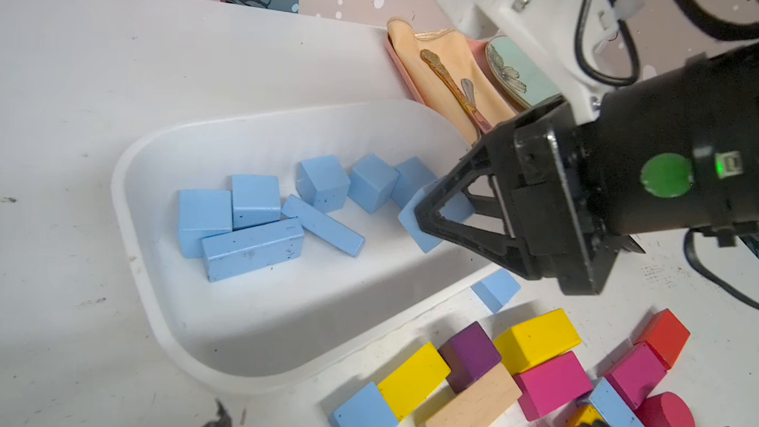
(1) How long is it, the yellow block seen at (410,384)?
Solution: 0.046 m
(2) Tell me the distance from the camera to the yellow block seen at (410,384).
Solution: 0.235 m
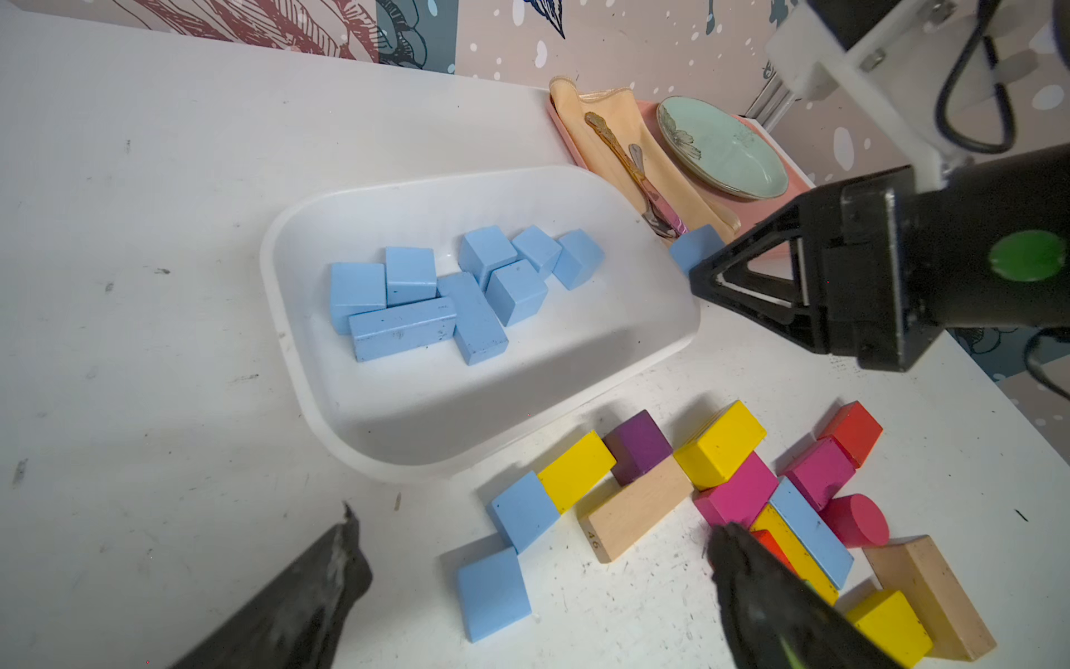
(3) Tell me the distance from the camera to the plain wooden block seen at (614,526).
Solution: 0.213 m
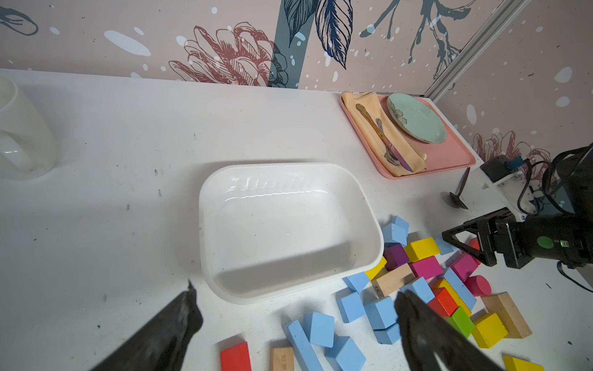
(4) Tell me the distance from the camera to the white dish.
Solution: 0.333 m
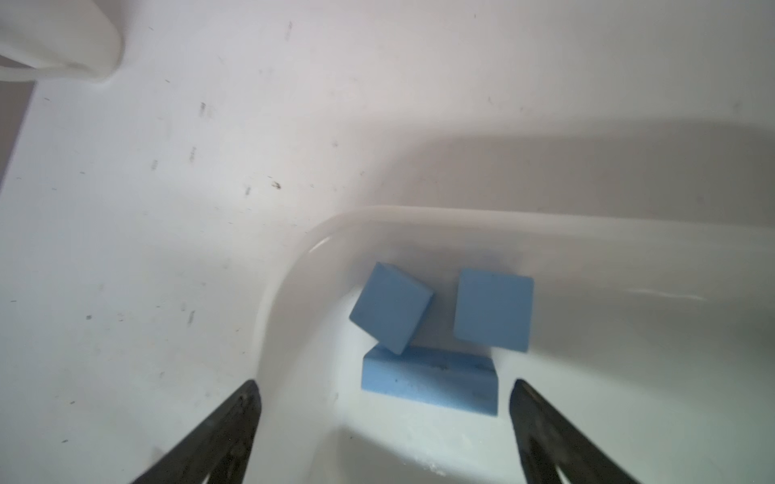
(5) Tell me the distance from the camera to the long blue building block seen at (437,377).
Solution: 0.119 m
